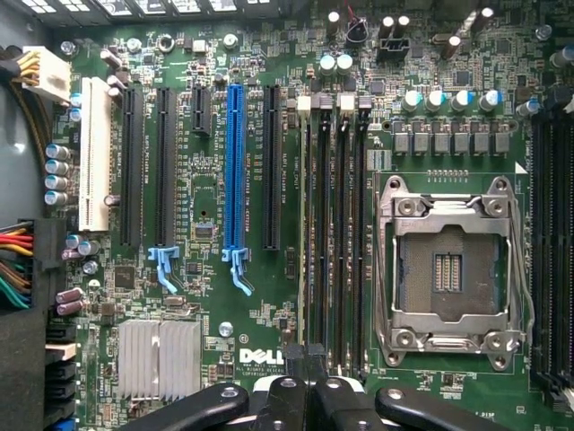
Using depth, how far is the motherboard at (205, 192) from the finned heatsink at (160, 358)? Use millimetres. 97
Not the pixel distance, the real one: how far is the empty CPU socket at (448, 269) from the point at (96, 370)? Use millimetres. 213
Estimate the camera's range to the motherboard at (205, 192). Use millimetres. 206
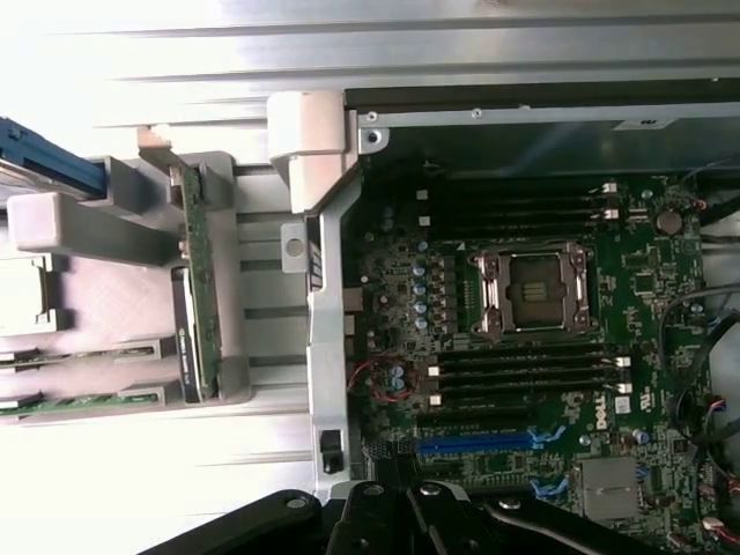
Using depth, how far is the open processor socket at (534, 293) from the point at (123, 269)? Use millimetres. 332
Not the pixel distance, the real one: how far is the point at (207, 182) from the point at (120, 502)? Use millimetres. 270
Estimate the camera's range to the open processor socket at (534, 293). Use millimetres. 363
